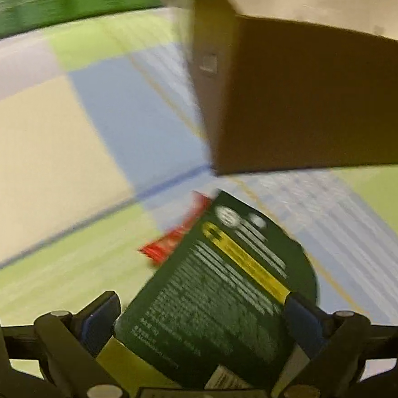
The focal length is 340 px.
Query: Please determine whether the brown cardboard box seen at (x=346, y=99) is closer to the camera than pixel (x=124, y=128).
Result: Yes
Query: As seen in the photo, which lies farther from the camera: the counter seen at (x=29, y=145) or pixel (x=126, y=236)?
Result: The counter seen at (x=29, y=145) is deeper.
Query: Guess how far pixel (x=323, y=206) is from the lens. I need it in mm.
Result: About 231 mm.
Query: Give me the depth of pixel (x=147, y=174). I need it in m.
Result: I'd estimate 0.232 m.
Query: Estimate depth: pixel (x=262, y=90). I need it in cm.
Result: It's roughly 18.5 cm from the lens.
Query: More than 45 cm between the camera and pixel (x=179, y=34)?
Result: No
